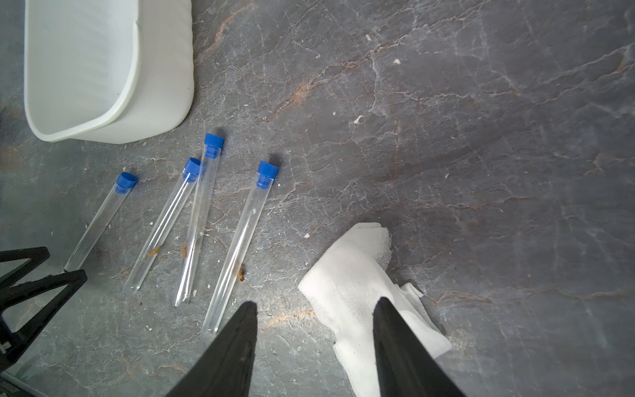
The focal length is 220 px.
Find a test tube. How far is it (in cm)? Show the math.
Location: (268, 171)
Endpoints: (206, 333), (270, 164)
Apparent size = √((270 − 206)² + (333 − 164)²) = 181 px
Real size ≈ 16.3 cm
Distance from the camera = focal length × real size ÷ apparent size = 220 × 16.3 ÷ 181 = 19.8 cm
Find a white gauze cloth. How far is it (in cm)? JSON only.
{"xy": [345, 284], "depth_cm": 14.6}
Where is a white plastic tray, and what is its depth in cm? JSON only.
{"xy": [109, 64], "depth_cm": 27.3}
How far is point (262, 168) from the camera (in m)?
0.187
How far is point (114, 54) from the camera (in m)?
0.273
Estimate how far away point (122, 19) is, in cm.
27.3
